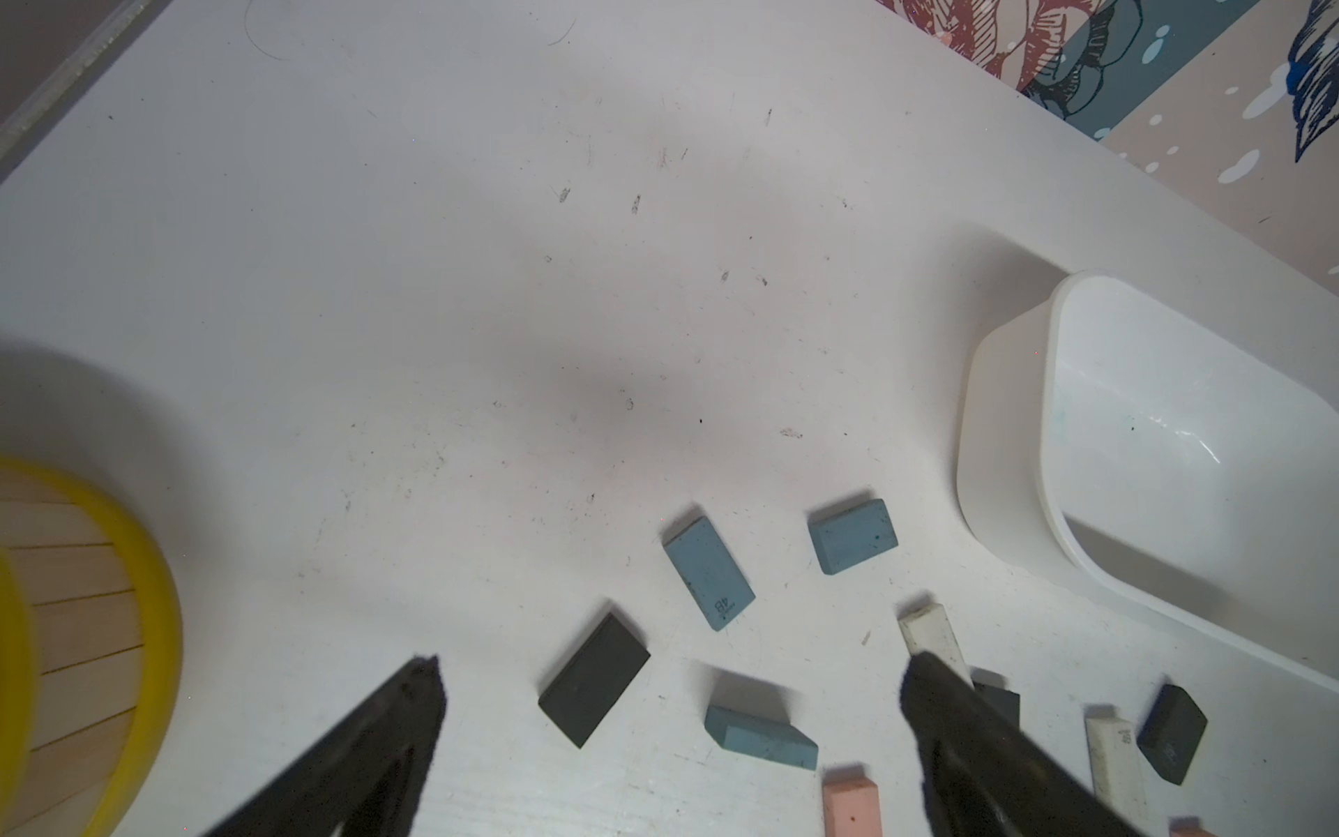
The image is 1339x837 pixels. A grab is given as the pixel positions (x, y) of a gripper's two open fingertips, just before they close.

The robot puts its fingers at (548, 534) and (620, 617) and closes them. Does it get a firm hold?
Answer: No

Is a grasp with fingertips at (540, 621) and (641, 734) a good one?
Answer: Yes

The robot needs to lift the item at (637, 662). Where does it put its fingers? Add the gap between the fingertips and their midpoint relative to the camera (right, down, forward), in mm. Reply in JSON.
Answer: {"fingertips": [[556, 633], [633, 716]], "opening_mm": 48, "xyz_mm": [-32, 110, 208]}

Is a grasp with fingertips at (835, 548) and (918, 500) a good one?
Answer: No

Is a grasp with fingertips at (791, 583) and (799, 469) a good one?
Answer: No

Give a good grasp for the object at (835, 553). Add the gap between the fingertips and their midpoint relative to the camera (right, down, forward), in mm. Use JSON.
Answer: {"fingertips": [[833, 490], [866, 582]], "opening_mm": 48, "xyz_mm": [99, 64, 254]}

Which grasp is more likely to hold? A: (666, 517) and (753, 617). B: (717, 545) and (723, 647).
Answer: A

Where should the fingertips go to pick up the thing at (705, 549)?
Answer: [[667, 603], [742, 541]]

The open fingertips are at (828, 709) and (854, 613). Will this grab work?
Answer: No

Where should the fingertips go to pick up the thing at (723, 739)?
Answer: [[749, 775], [763, 691]]

